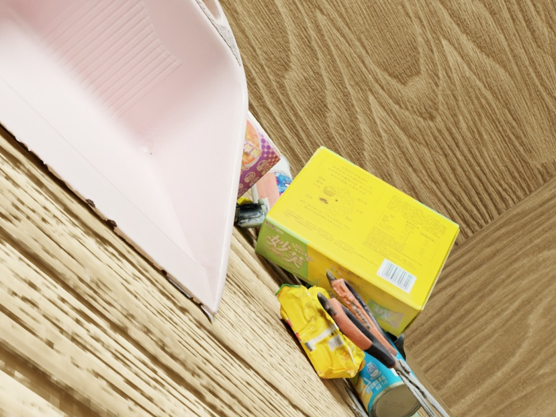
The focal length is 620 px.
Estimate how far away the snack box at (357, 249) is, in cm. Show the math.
Endpoints: (282, 193), (434, 284)
Physical span: about 21.9 cm
Span in the image = sqrt((434 - 282)^2 + (284 - 193)^2) = 177 px
Depth = focal length * physical span / span in the image = 620 * 21.9 / 177 = 76.7 cm
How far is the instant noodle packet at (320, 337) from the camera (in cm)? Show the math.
Endpoints: (292, 285), (348, 377)
Physical span: about 11.3 cm
Span in the image = sqrt((348 - 292)^2 + (377 - 285)^2) = 108 px
Depth = focal length * physical span / span in the image = 620 * 11.3 / 108 = 64.9 cm
